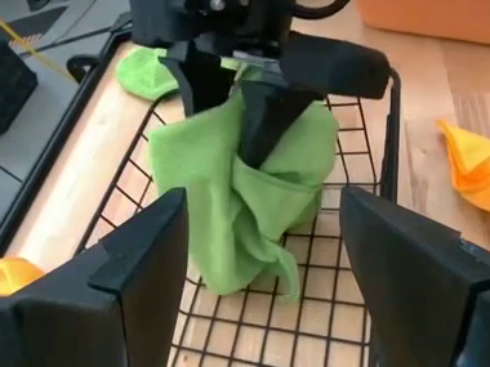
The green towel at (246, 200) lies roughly 17.9 cm from the fingertips.
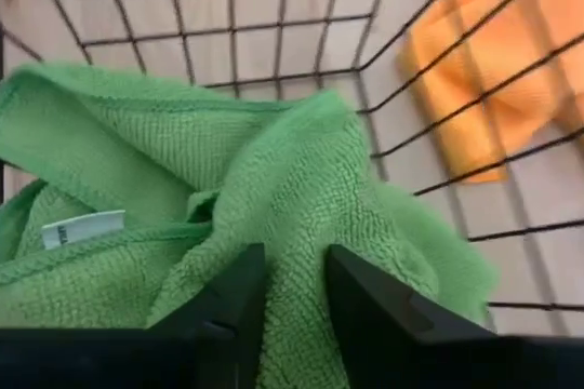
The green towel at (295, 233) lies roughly 1.7 cm from the fingertips.
